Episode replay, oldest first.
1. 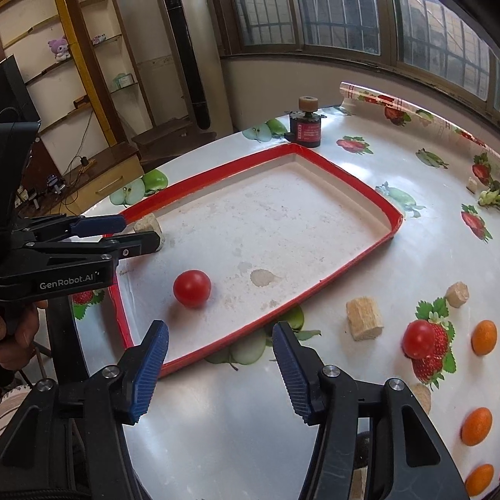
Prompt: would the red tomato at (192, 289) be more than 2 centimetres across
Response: Yes.

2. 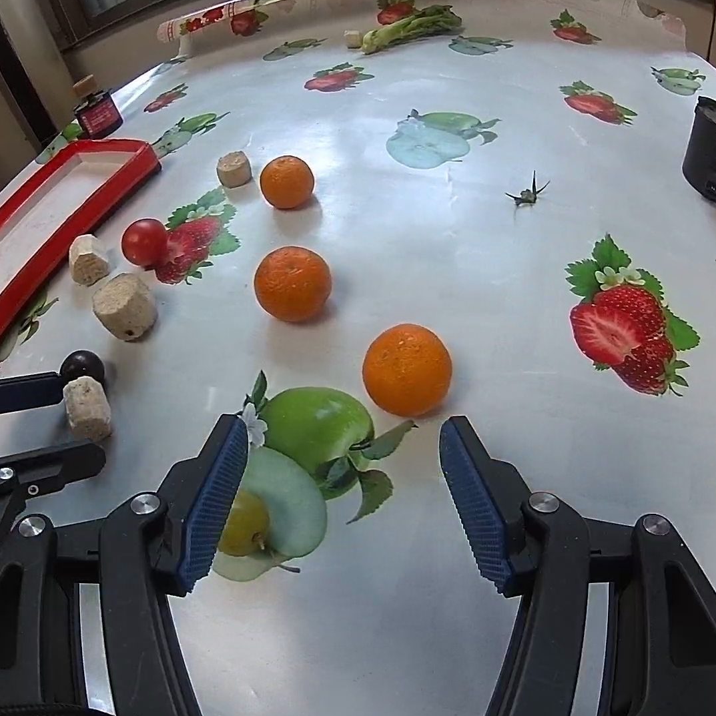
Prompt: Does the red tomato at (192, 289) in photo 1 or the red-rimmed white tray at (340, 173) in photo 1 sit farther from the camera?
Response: The red-rimmed white tray.

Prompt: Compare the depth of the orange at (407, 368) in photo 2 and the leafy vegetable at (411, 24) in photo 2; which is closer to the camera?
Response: The orange.

